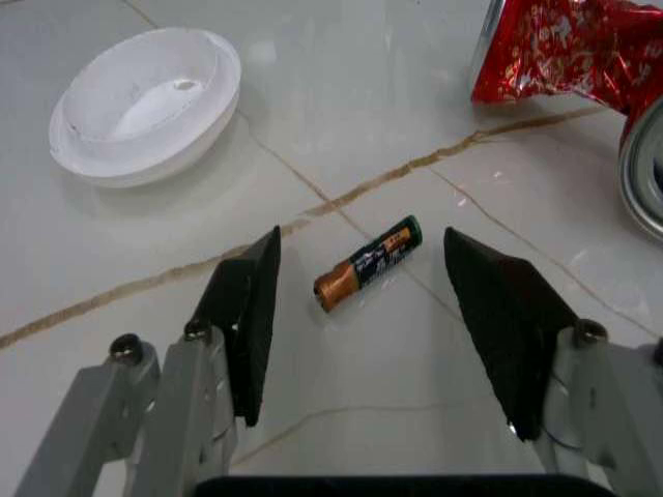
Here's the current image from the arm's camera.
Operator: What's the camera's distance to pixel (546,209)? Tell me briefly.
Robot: Pixel (546,209) sits about 12.5 cm away.
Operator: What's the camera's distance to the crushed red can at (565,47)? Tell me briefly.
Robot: The crushed red can at (565,47) sits about 12.6 cm away.
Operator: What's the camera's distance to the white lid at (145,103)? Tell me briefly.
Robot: The white lid at (145,103) sits about 17.3 cm away.
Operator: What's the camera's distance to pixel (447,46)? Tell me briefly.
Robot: Pixel (447,46) sits about 18.3 cm away.
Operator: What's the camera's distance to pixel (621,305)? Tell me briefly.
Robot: Pixel (621,305) sits about 10.5 cm away.
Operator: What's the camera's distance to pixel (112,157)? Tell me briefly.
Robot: Pixel (112,157) sits about 13.5 cm away.
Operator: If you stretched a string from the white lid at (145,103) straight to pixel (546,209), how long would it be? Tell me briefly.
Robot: My estimate is 19.0 cm.
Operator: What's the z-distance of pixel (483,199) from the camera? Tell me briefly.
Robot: That's 13.0 cm.
